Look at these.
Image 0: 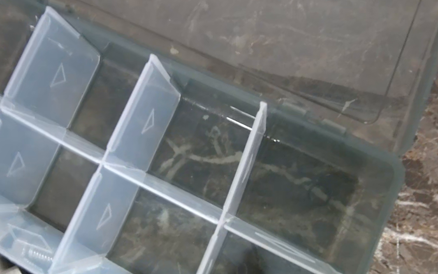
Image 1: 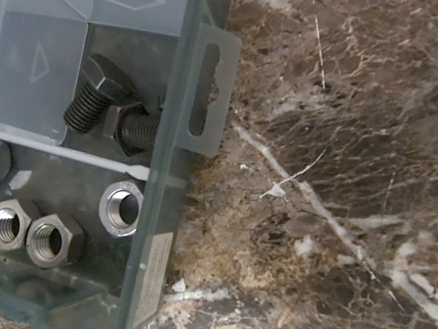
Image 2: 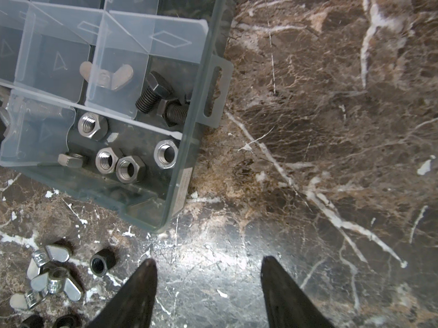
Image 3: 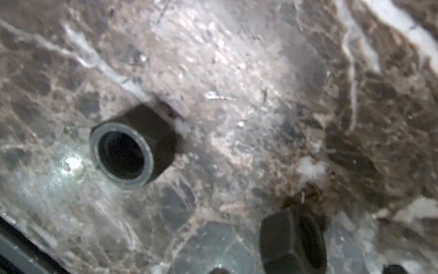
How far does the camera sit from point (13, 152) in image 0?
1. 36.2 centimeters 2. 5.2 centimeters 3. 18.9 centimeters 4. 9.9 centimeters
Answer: 3.
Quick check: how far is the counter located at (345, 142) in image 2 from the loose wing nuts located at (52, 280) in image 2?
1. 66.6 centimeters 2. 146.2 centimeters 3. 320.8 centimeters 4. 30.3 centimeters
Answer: 4.
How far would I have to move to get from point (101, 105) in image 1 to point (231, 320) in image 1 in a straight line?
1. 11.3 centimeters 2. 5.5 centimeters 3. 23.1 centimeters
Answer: 1.
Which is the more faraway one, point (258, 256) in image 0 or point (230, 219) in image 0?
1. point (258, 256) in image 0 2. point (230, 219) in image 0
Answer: 1.
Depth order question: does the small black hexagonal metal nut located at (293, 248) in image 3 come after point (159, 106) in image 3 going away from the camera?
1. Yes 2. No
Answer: 2.
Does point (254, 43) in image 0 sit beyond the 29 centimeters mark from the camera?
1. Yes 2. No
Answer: 2.
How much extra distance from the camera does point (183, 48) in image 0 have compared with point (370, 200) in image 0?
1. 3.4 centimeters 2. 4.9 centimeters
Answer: 2.
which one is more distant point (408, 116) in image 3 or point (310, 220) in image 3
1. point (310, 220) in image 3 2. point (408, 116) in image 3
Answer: 1.
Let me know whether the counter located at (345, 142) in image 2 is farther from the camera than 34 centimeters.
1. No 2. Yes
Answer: 1.
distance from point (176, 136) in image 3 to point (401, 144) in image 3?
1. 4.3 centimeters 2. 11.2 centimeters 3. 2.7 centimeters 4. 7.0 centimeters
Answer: 4.
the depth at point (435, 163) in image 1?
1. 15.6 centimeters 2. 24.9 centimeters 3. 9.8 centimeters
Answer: 1.
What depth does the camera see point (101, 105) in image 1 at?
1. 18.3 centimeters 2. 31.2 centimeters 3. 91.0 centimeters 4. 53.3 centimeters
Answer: 1.
